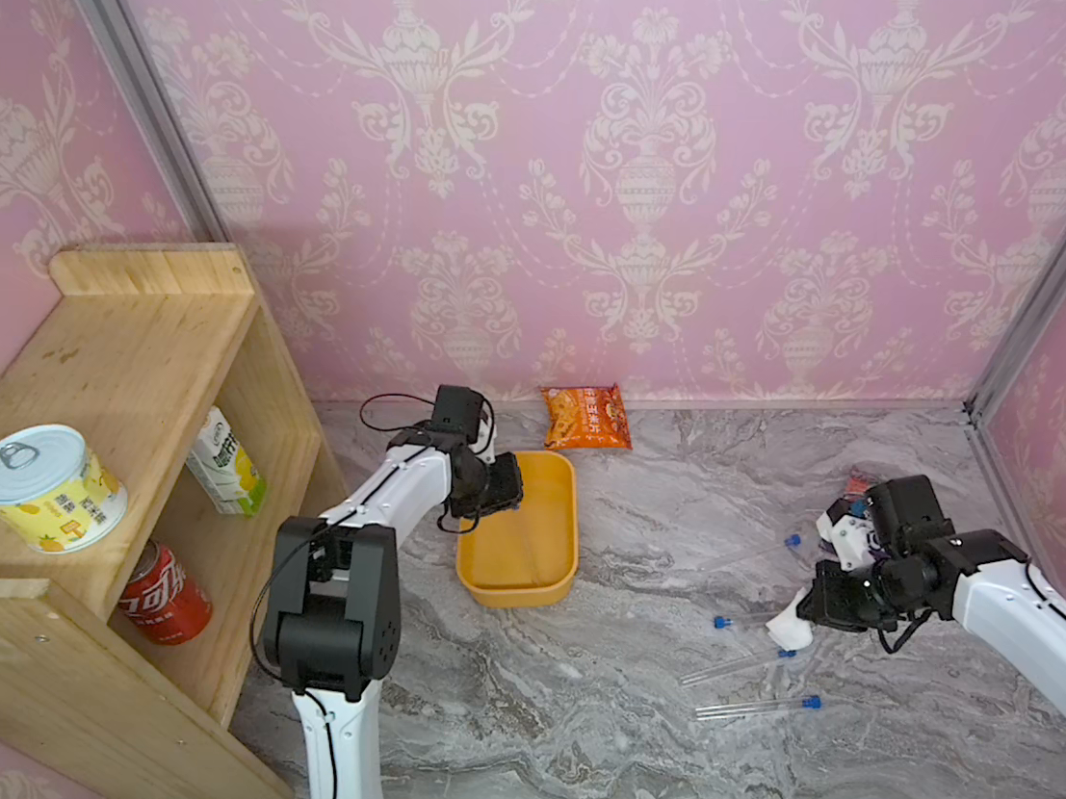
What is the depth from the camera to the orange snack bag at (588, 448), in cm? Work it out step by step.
Actual size ~ 14.0 cm
Opposite edges: (544, 448), (631, 449)
Size in pixels = sqrt((631 - 544)**2 + (449 - 448)**2) = 87 px
Focal length ~ 720 px
Distance = focal length * actual size / size in pixels = 720 * 14.0 / 87 = 115.9 cm
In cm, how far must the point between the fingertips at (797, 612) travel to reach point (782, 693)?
12.2
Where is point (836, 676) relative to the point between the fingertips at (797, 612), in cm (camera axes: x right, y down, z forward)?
6.8, 9.5, 6.4
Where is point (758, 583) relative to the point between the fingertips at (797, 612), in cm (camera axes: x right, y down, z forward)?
-1.4, -1.1, 15.3
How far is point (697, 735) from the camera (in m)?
0.88
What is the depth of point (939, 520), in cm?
68.8
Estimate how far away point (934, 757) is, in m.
0.86
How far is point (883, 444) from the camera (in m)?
1.18
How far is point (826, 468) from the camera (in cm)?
115.0
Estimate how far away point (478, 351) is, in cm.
117.9
